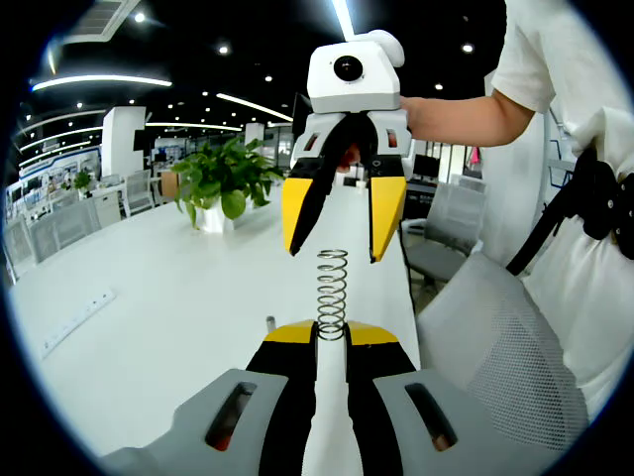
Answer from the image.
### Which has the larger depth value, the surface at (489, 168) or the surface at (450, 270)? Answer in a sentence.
Of the pair the surface at (489, 168) and the surface at (450, 270), the one farther out is the surface at (489, 168).

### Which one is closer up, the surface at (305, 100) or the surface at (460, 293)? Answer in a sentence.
Comparing the surface at (305, 100) and the surface at (460, 293), the smaller distance from the camera belongs to the surface at (460, 293).

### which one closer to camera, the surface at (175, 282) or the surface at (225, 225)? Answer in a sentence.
Depth-wise, of the surface at (175, 282) and the surface at (225, 225), the nearer is the surface at (175, 282).

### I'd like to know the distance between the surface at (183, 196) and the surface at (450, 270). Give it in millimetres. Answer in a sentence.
The actual distance between the surface at (183, 196) and the surface at (450, 270) is close to 1413 millimeters.

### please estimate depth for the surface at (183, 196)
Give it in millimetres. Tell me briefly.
The surface at (183, 196) is at a depth of 585 millimeters.

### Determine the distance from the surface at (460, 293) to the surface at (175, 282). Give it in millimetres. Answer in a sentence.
From the surface at (460, 293) to the surface at (175, 282) it is 526 millimeters.

